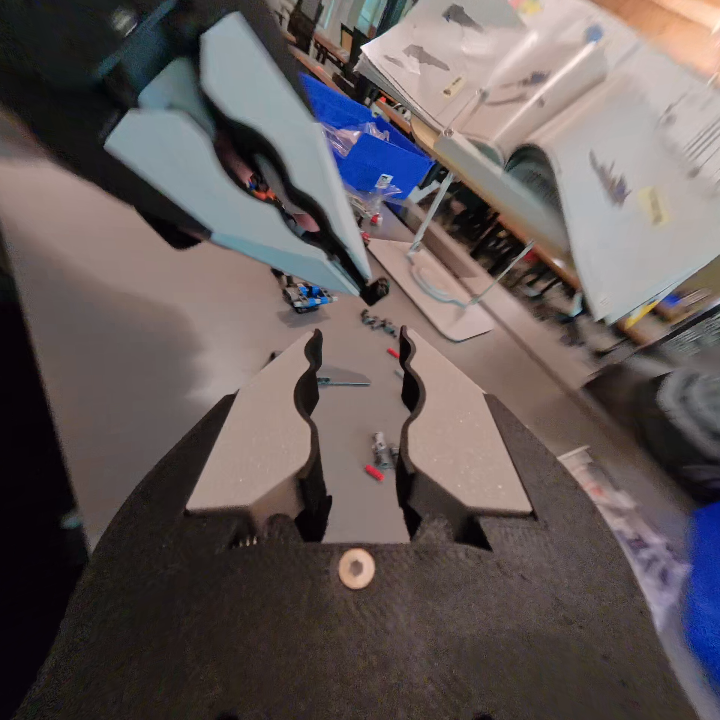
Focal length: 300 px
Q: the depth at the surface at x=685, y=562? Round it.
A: The depth is 35 centimeters.
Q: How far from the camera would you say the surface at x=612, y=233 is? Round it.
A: Approximately 34 centimeters.
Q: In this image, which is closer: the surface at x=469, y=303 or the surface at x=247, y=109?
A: Should be the surface at x=247, y=109.
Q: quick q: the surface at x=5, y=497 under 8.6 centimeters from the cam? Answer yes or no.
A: No.
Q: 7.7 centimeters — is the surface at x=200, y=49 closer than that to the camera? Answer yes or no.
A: No.
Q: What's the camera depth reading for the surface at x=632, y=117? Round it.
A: Its depth is about 35 centimeters.
